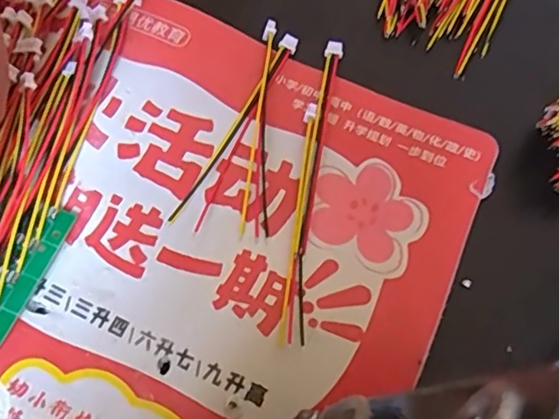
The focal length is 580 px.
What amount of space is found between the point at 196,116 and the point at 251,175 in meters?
0.03

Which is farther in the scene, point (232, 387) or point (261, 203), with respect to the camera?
point (261, 203)

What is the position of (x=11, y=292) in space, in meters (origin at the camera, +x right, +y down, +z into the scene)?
(-0.070, 0.022, 0.153)

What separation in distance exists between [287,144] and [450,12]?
0.07 meters

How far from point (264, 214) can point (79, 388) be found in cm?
6.6

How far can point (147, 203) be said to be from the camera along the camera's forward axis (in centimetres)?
16.6

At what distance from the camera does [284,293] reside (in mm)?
152

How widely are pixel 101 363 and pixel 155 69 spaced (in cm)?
8.7

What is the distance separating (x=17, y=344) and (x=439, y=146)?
12.9 centimetres

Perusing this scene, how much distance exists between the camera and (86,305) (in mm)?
156

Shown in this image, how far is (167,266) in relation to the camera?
0.16 meters

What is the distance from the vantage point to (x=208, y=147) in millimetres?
173

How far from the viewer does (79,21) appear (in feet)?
0.59

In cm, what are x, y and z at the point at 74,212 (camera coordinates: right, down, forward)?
(-5.7, 0.1, 16.3)

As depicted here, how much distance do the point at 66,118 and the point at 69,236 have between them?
35 mm

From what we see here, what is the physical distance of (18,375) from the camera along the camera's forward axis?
0.15 metres

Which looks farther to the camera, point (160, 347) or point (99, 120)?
point (99, 120)

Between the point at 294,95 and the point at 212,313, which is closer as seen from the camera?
the point at 212,313

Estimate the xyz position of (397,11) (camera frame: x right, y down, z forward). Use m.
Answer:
(0.039, -0.065, 0.192)

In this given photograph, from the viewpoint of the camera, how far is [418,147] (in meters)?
0.17

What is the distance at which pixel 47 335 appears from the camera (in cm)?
15.3
